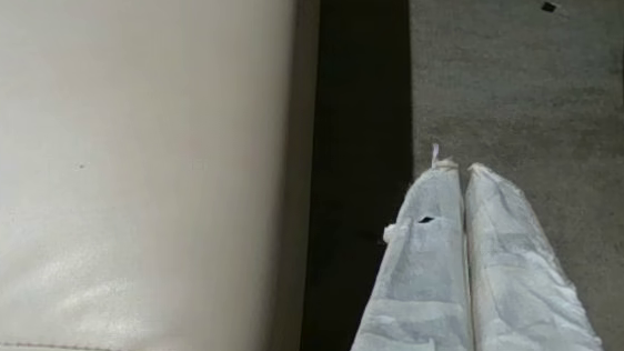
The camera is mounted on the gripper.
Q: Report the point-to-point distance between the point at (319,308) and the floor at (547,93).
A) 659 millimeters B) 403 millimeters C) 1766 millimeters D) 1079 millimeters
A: B)
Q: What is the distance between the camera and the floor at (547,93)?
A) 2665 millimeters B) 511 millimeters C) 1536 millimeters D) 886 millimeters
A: D)
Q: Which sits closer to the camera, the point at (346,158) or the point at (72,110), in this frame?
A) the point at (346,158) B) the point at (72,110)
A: B)
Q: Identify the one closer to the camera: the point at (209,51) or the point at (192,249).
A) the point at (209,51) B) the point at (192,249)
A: B)
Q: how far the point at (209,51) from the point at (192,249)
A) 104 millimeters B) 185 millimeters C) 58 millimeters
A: A)
